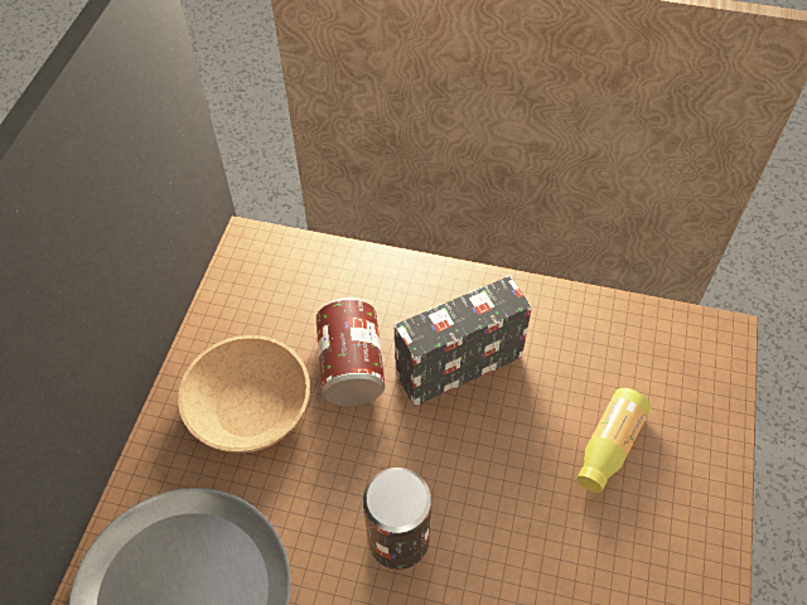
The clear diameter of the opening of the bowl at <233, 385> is 14.2 cm.
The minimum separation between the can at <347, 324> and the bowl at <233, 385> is 1.2 cm.
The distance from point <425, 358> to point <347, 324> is 11.3 cm.
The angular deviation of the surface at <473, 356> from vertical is 0 deg.
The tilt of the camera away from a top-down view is 34 deg.
